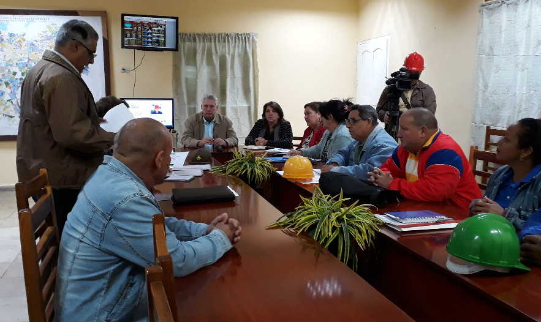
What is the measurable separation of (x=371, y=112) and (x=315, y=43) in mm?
3449

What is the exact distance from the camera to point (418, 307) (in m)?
1.47

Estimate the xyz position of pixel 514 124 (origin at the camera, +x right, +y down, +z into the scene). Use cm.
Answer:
(108, -16, 185)

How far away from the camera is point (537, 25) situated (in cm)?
347

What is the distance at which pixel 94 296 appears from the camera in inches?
43.3

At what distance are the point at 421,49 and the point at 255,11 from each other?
2.33 meters

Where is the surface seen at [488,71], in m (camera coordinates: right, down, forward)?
(2.06, -0.85, 3.97)

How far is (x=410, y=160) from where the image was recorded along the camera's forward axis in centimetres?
239

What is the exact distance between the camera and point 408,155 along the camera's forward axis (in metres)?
2.42

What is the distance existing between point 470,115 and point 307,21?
9.11 ft

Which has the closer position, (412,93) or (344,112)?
(344,112)

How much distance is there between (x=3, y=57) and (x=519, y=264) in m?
5.88

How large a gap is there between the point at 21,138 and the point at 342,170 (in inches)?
72.1

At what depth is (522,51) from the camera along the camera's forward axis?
361 centimetres

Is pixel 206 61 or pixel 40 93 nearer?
pixel 40 93

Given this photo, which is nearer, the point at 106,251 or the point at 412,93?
the point at 106,251

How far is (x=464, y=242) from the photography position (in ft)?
4.06

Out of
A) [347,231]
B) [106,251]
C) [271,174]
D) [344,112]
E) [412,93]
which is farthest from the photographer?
[412,93]

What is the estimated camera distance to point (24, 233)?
107 cm

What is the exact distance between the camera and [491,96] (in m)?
3.96

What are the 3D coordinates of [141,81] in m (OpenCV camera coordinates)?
(-1.72, -1.07, 5.59)

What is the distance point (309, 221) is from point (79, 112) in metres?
1.19

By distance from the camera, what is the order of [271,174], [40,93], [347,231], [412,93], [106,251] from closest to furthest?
[106,251], [347,231], [40,93], [271,174], [412,93]
